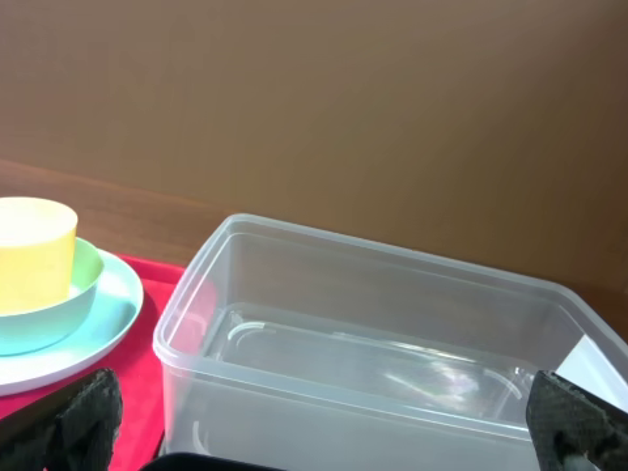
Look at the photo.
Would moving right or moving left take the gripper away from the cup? right
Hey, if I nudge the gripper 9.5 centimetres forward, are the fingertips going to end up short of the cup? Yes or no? yes
